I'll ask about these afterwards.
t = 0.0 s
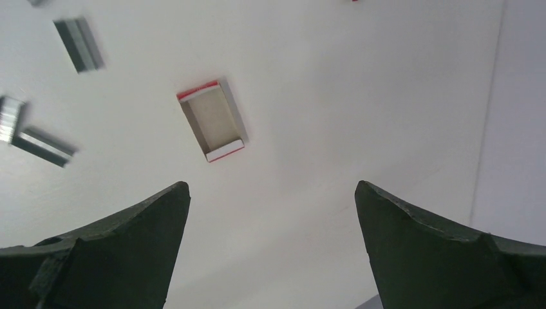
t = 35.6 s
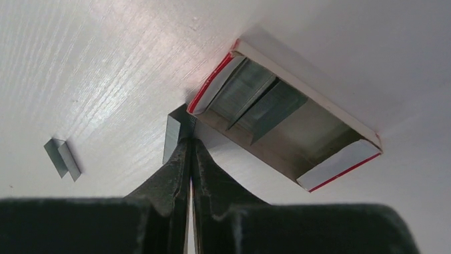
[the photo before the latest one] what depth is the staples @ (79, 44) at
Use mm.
around 195mm

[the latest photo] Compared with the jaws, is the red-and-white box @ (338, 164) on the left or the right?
right

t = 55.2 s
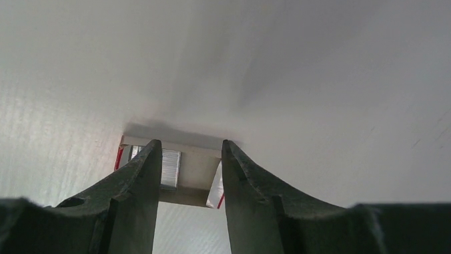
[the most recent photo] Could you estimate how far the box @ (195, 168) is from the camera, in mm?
around 182mm

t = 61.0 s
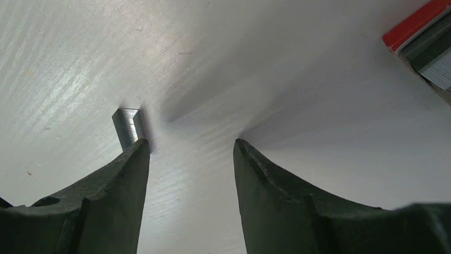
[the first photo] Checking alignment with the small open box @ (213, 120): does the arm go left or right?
left

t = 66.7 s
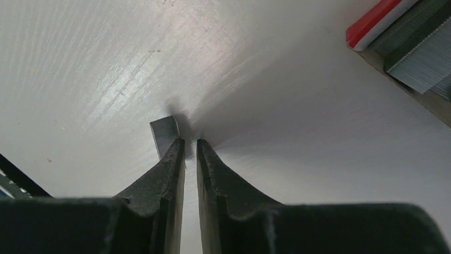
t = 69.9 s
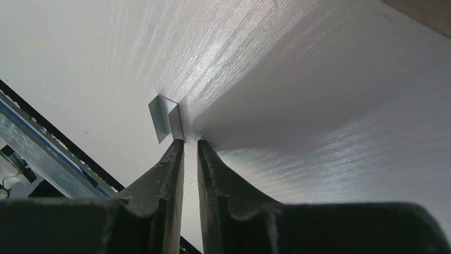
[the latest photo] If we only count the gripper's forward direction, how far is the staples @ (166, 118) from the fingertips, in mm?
around 14mm

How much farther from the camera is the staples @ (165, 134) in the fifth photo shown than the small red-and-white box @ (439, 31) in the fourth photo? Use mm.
63mm

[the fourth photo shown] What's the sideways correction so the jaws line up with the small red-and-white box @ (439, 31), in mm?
81mm right

